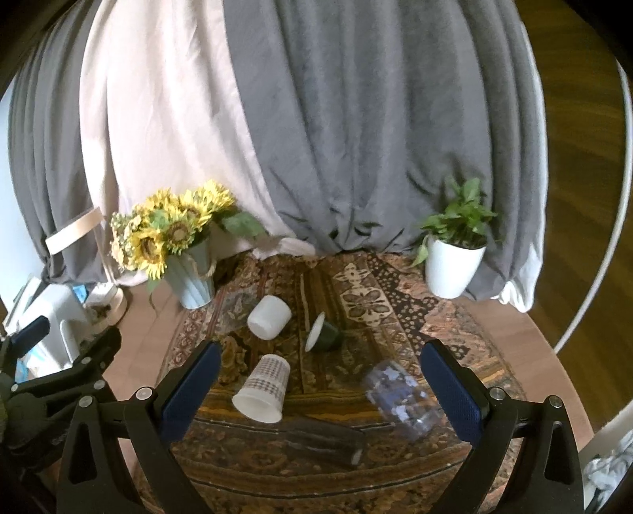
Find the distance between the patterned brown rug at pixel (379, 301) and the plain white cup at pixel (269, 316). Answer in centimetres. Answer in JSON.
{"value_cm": 24.9}
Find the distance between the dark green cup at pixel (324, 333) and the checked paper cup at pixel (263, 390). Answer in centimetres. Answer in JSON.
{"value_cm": 13.8}
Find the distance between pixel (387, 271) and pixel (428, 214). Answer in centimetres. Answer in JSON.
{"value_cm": 19.5}
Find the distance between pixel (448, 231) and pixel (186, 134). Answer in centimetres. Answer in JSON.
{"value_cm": 61.0}
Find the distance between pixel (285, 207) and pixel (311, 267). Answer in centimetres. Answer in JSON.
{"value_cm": 17.1}
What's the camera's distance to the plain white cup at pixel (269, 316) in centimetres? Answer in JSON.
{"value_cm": 42.6}
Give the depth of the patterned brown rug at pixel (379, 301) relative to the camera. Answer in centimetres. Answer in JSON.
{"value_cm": 53.3}
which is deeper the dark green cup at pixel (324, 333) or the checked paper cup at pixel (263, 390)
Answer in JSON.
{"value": "dark green cup"}
